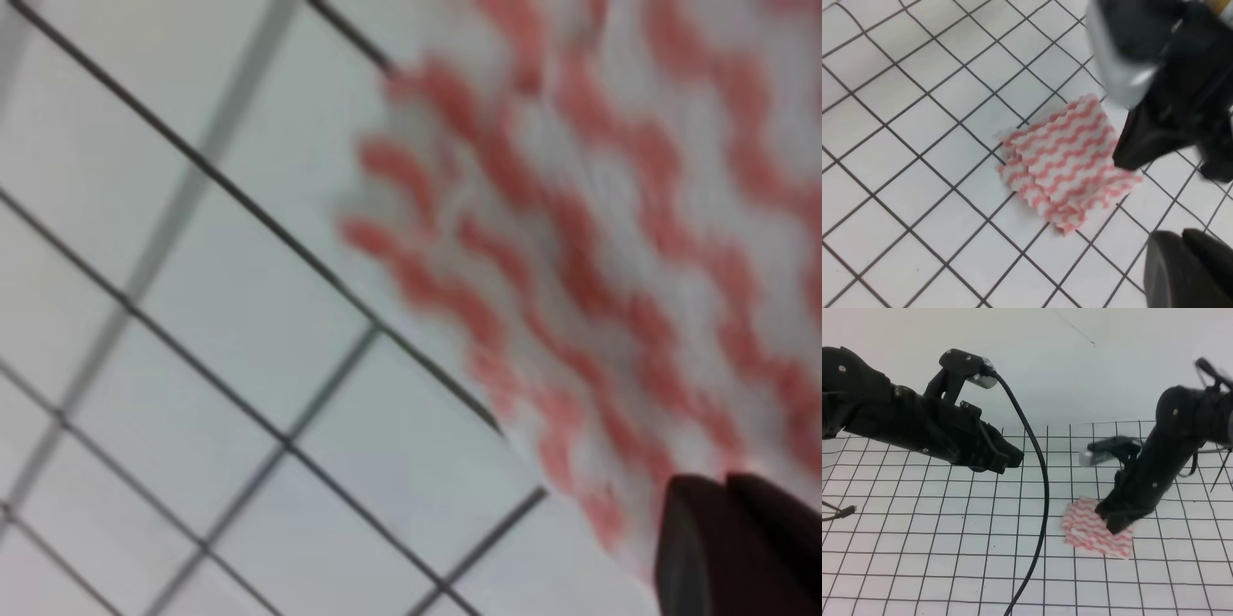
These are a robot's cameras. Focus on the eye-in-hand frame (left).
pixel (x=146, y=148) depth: 17.9 cm
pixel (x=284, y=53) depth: 16.4 cm
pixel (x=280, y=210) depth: 17.4 cm
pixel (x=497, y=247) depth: 16.3 cm
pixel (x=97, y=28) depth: 17.5 cm
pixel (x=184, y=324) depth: 19.0 cm
